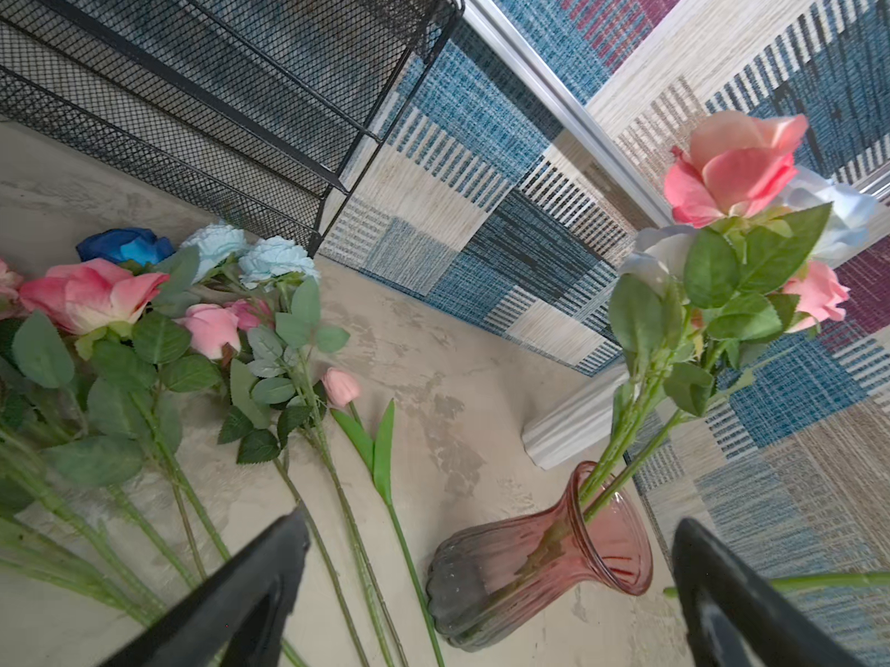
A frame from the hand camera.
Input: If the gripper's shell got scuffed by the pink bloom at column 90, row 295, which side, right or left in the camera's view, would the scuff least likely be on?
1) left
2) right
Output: 2
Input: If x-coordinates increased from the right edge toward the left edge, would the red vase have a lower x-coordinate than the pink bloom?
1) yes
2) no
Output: 1
